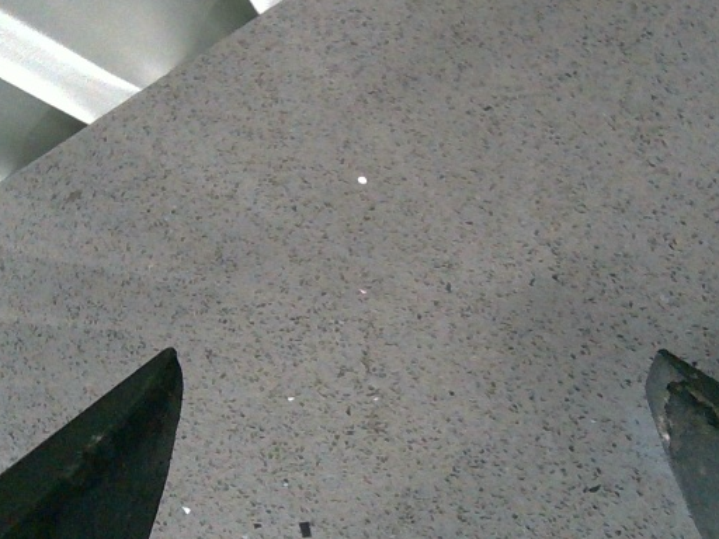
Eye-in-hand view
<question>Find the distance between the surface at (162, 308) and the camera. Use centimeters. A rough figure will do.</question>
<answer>32 centimeters</answer>
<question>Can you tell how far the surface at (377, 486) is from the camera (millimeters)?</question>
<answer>274 millimeters</answer>
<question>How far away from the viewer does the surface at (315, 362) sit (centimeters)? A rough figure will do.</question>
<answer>29 centimeters</answer>
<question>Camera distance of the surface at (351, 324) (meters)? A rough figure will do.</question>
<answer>0.29 meters</answer>
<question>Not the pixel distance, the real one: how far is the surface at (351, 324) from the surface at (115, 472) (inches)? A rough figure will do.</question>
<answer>8 inches</answer>
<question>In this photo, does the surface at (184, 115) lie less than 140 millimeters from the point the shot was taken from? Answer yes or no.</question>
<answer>No</answer>
